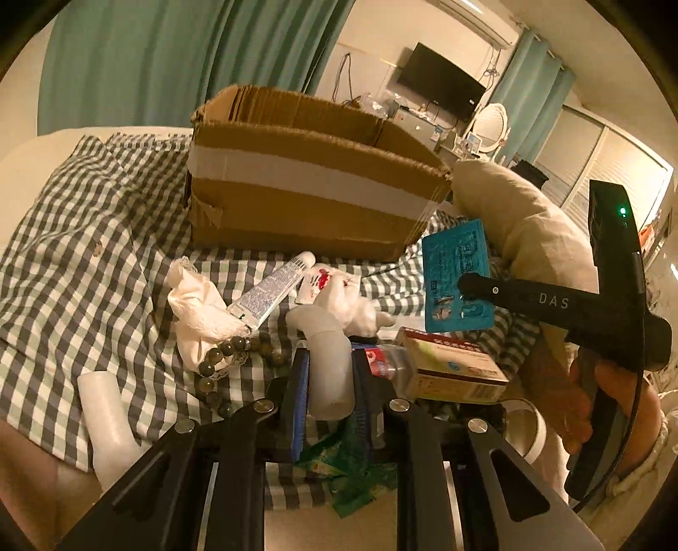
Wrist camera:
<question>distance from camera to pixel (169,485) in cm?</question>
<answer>4.0 centimeters</answer>
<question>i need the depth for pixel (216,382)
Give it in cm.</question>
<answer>17.4 centimeters</answer>
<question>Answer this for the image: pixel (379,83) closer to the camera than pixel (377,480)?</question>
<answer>no</answer>
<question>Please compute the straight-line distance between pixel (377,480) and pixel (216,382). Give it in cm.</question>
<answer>13.7 centimeters</answer>
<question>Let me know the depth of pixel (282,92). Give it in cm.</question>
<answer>30.7 centimeters</answer>
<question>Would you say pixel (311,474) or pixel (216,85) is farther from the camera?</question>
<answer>pixel (216,85)</answer>
